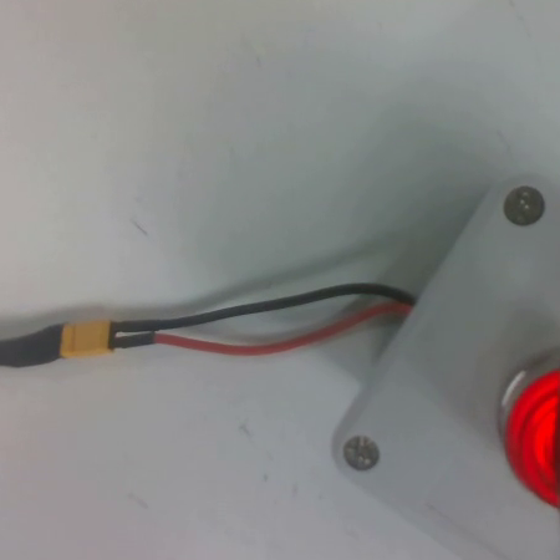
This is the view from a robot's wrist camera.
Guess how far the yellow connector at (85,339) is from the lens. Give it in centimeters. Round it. 23 cm
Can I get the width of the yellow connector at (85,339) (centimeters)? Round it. 1 cm
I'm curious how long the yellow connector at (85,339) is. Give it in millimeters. 15 mm
